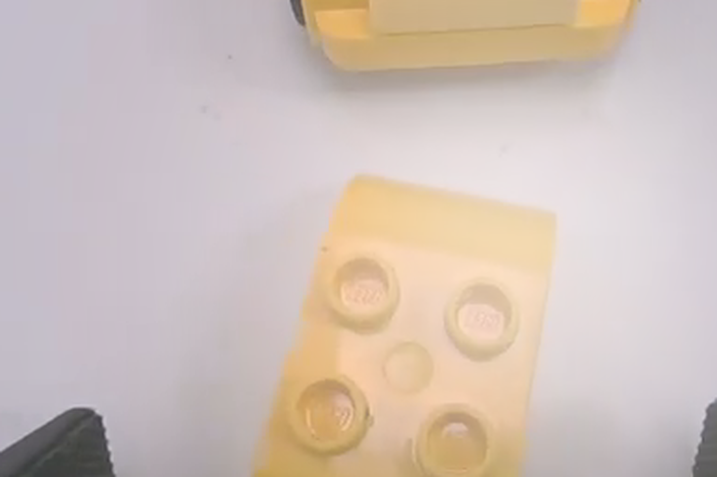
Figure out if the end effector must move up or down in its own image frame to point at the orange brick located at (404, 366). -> up
